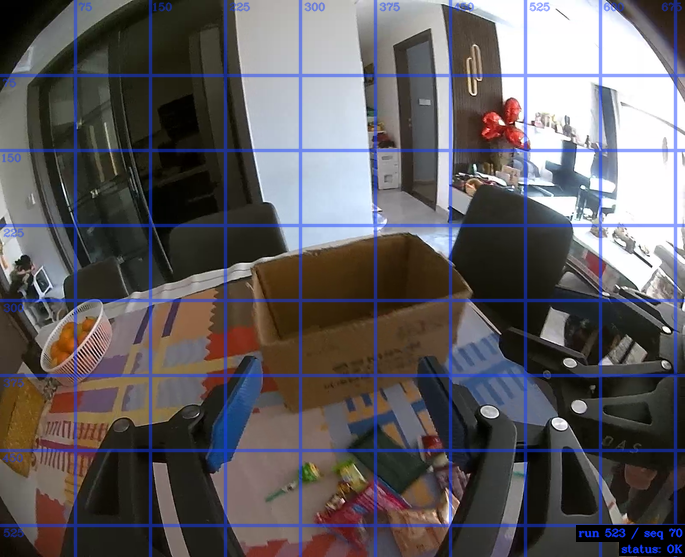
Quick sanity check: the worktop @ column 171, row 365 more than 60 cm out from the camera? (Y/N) N
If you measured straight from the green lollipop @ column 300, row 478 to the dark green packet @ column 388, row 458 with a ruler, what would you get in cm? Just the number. 10.3
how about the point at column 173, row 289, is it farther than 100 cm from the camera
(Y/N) N
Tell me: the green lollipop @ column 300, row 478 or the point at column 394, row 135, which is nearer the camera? green lollipop @ column 300, row 478
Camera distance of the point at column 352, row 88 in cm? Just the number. 104.8
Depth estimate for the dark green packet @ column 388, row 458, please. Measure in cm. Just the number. 25.5
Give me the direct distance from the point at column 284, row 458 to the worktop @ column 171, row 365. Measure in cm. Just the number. 28.2
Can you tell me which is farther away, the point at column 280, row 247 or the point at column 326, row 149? point at column 326, row 149
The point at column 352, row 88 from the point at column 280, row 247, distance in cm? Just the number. 97.5
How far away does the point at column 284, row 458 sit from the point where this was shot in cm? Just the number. 27.3
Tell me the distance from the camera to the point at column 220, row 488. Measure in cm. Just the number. 23.5
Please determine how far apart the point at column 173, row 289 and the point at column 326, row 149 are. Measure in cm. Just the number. 102.7
